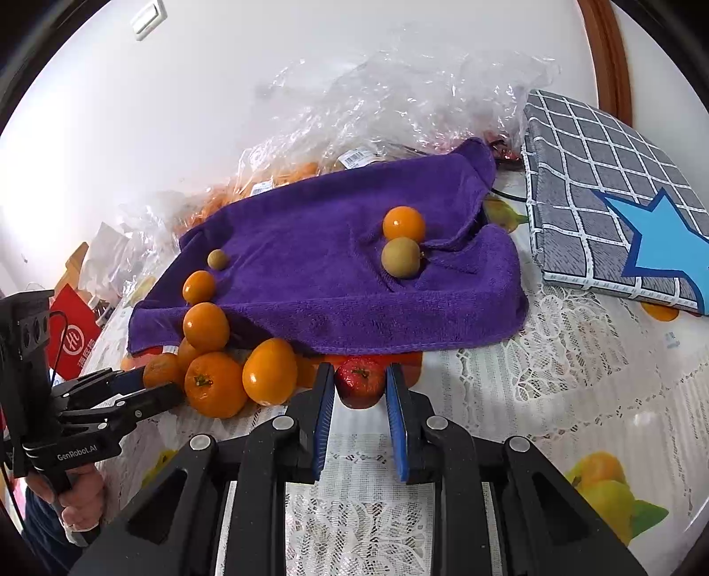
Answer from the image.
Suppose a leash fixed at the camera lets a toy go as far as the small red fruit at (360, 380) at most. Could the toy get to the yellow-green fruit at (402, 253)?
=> no
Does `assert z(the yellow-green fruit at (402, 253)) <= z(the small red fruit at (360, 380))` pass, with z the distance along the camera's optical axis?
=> no
